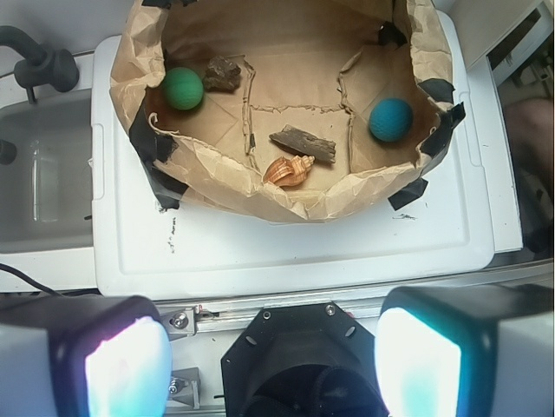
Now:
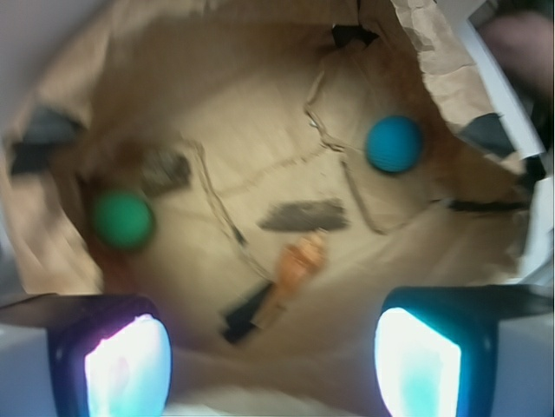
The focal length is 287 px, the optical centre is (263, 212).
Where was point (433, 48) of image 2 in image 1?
[421, 30]
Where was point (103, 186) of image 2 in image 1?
[176, 68]
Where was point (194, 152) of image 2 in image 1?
[248, 71]
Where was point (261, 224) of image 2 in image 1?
[272, 137]
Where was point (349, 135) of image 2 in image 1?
[362, 106]
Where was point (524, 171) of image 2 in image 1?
[448, 110]
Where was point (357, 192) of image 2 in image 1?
[351, 146]
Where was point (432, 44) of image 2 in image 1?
[421, 28]
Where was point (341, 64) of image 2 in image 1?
[376, 57]
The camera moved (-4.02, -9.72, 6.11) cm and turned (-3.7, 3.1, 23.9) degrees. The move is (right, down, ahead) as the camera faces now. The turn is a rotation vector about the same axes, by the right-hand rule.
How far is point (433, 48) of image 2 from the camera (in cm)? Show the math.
Match in image 1: (421, 30)
Lens distortion: too large to triangulate
Estimated depth ≈ 12.5 cm
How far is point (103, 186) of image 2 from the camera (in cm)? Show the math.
Match in image 1: (176, 68)
Lens distortion: small
With the camera's turn undone = (176, 68) rotated by (3.7, -3.1, -23.9) degrees = (98, 95)
Shift in y = 95 − 186 = -91 px
Pixels from centre = 95 − 212 = -117 px
Depth = (focal length × move down − pixels from centre × move ahead) / shift = (287 × (-9.72) − (-117) × 6.11) / (-91) = (-2789.64 − (-714.87)) / (-91) = -2074.77 / (-91) = 22.8 cm
